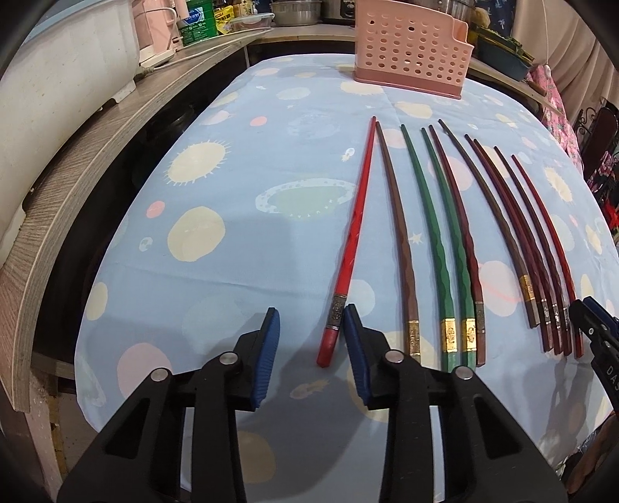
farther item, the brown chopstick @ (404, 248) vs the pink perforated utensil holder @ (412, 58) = the pink perforated utensil holder
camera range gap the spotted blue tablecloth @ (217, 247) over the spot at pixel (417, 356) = 4.2cm
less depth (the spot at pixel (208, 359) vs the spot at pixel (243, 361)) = the spot at pixel (243, 361)
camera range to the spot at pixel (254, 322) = 12.7cm
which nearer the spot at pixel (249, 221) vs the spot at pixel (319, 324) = the spot at pixel (319, 324)
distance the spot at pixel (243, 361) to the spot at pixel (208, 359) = 5.6cm
